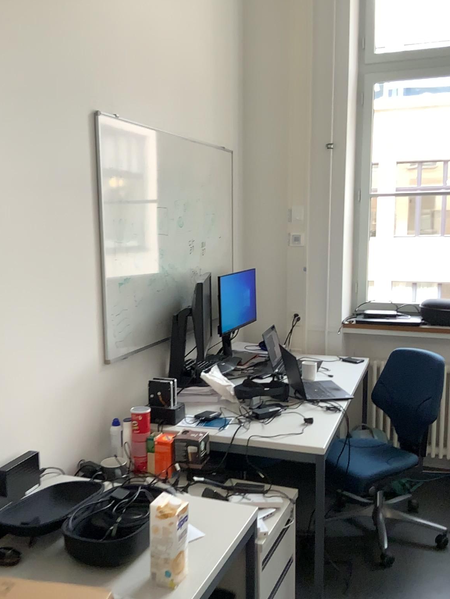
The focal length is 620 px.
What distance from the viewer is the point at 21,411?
2.09m

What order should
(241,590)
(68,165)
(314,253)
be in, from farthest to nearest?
(314,253), (68,165), (241,590)

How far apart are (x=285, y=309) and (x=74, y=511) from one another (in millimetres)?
2599

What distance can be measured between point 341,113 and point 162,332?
1.87 m

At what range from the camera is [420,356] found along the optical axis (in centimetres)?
332

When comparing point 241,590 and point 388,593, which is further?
point 388,593

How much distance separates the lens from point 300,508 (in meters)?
2.35

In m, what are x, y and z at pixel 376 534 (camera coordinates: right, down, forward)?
(0.75, 1.17, 3.09)

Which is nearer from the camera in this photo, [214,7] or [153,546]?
[153,546]

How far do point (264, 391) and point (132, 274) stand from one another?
86 cm

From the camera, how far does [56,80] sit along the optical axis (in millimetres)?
2212

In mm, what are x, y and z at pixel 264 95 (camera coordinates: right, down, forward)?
(251, -1287, 3958)

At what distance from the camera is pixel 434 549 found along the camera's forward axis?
3019 millimetres

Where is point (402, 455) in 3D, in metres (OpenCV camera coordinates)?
(0.90, 0.79, 3.14)

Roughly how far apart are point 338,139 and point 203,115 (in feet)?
3.07

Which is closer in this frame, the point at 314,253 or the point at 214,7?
the point at 214,7

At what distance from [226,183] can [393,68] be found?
1299 millimetres

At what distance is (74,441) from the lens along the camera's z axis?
2.44 m

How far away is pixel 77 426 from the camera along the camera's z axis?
8.04ft

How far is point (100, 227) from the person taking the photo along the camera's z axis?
248 cm

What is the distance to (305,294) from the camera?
4.06 meters

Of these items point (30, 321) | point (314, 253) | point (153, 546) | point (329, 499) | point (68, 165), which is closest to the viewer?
point (153, 546)

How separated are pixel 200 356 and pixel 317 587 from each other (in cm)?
128
